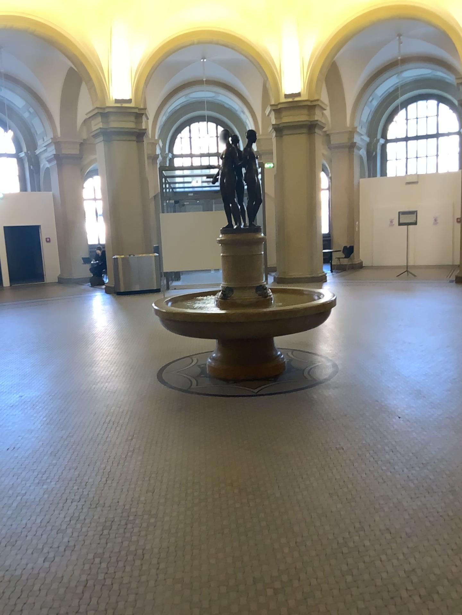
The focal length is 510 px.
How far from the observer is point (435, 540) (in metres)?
2.44

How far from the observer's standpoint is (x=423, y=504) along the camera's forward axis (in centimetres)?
275

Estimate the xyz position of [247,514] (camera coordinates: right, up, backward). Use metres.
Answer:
(0.10, -1.14, -2.72)

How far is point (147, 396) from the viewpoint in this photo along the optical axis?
15.5ft

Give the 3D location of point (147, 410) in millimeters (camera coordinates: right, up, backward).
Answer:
(-710, -941, -4352)

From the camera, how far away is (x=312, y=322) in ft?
16.1

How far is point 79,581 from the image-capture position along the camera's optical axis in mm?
2266

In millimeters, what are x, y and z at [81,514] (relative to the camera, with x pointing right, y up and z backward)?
(-815, -1176, -2807)

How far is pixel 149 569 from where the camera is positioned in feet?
7.62

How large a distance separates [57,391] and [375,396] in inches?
117

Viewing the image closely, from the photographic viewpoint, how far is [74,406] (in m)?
4.53

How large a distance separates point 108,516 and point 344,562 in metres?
1.26

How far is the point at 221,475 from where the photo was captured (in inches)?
125

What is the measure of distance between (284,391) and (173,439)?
1365 mm

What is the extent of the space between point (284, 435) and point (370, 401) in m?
1.01

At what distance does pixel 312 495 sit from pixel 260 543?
542 millimetres

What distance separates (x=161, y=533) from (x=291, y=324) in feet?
8.41

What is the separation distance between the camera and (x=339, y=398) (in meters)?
4.47
